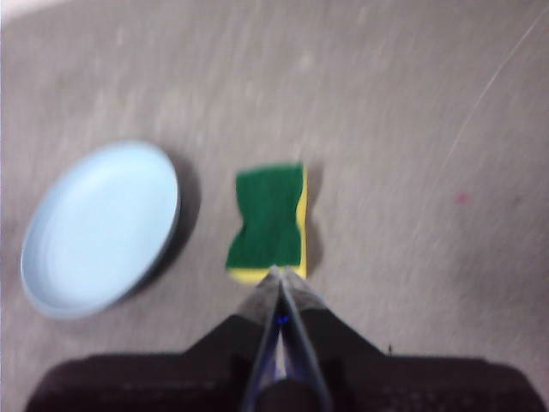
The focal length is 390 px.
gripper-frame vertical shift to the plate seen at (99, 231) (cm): 11.0 down
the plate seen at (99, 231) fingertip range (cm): 35.7
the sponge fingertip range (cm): 20.4
